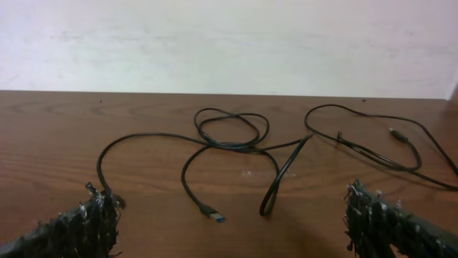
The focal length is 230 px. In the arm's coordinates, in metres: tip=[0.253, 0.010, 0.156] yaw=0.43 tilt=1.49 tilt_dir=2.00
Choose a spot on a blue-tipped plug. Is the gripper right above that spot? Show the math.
Blue-tipped plug: at (212, 214)
Where the gripper would land: below the image
Gap right in the image ≈ -0.019 m
Gap up in the image ≈ 0.134 m
Image right, in the arm's axes = (cos(yaw), sin(yaw)) = (cos(0.43), sin(0.43)) = (0.909, 0.417)
Image up, in the arm's axes = (-sin(yaw), cos(yaw)) = (-0.417, 0.909)
Move = gap right × image right + gap up × image up = -0.019 × (0.909, 0.417) + 0.134 × (-0.417, 0.909) = (-0.073, 0.114) m
New position = tip + move = (0.253, 0.010) + (-0.073, 0.114) = (0.180, 0.124) m
Length of the move = √((-0.073)² + 0.114²) = 0.135 m
Lined up (within 0.02 m)? 0.135 ≥ 0.02, so no
